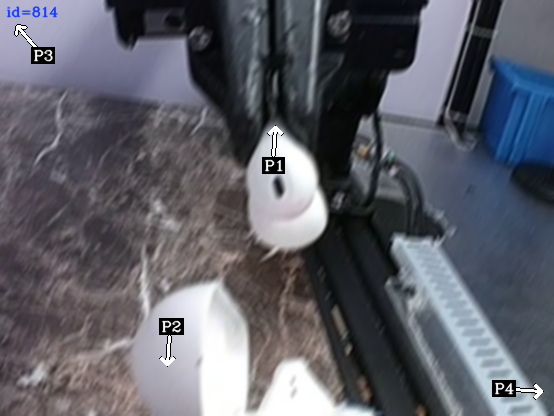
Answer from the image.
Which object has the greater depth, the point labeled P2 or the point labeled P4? My answer is the point labeled P4.
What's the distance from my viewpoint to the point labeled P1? Somewhere near 10.6cm.
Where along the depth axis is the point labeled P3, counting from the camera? I'd say 68.1cm.
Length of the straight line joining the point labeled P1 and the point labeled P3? approx 70.1cm
